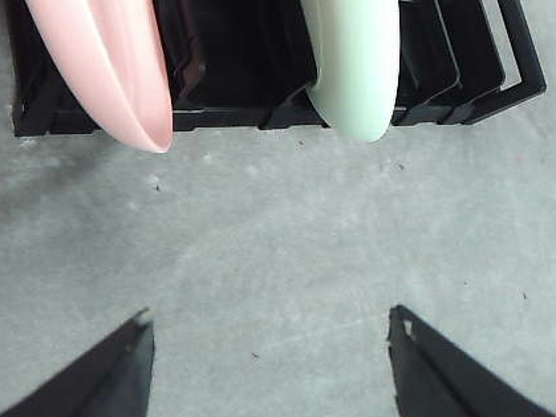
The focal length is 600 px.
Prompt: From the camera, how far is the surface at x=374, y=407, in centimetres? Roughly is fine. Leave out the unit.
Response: 42

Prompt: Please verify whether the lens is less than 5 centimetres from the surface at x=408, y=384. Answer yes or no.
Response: No

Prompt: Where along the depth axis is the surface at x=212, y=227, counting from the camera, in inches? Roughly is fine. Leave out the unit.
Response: 15

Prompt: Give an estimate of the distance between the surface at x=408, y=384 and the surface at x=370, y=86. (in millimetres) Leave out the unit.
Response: 225

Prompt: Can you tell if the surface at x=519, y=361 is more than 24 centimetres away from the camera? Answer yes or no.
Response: Yes

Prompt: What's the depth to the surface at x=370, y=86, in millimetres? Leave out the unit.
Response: 310

